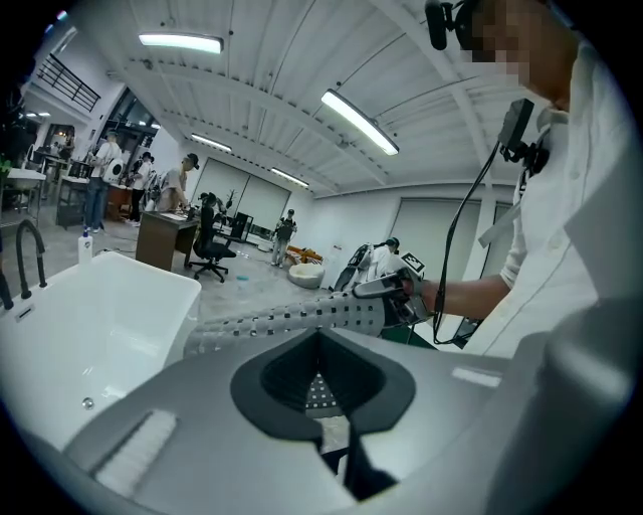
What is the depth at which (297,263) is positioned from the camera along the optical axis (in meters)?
4.552

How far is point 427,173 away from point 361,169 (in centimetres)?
142.8

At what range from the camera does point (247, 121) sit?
7.820 ft

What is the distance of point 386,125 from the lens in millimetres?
1587

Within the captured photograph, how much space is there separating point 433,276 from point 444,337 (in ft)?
2.943

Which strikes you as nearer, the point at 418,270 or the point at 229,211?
the point at 418,270

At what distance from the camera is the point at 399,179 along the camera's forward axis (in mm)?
2711

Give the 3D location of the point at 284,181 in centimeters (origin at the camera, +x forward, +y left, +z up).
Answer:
(506.5, 122.4, 260.7)

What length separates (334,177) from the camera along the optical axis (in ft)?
13.288

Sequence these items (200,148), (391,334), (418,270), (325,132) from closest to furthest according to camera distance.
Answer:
(418,270) → (391,334) → (325,132) → (200,148)

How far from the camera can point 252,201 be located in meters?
4.940

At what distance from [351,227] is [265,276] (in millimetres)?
2320

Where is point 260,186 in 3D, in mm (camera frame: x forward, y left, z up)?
(4910, 2060, 2392)

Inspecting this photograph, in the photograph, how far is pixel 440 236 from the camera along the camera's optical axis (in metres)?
2.016

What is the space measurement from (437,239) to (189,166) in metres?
3.850

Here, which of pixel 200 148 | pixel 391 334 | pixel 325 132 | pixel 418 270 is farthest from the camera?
pixel 200 148

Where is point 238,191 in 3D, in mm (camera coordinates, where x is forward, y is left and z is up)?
(4785, 2847, 2217)

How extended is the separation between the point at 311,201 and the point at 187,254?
451.0 cm

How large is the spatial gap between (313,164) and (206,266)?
136.03 inches

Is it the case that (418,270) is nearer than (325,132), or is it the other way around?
(418,270)

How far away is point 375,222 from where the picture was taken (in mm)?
3137

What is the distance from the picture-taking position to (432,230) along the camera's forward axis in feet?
7.055

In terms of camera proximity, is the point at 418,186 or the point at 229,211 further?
the point at 229,211
